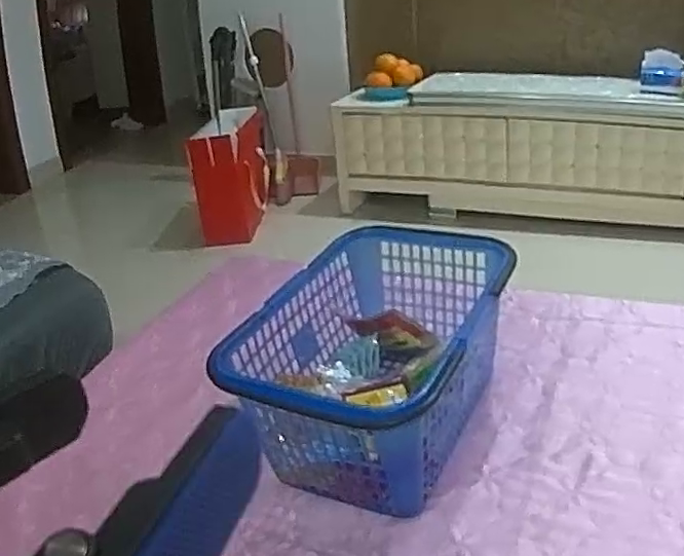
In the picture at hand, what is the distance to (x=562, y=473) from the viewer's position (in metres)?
0.46

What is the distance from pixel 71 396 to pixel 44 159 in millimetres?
3231

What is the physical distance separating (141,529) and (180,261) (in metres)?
1.93

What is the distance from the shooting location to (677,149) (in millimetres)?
1541

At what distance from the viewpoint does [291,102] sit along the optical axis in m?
2.37

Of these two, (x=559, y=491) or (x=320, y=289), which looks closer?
(x=559, y=491)

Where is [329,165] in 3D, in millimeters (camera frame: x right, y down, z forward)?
(-57, -432, 2442)

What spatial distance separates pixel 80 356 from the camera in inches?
37.31

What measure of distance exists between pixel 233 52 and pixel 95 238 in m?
0.86

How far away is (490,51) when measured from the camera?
199.7 cm

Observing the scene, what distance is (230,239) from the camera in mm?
2006

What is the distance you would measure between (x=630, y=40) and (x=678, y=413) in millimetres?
1664

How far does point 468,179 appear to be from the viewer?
1.87 metres

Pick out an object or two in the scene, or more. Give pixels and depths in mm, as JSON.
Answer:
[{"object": "basket", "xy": [354, 448], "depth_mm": 416}]

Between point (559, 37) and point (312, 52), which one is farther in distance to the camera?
point (312, 52)

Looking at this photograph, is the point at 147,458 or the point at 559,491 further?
the point at 147,458

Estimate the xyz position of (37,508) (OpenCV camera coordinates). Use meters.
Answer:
(-0.292, 0.207, 0.504)

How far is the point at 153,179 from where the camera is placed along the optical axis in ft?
8.97
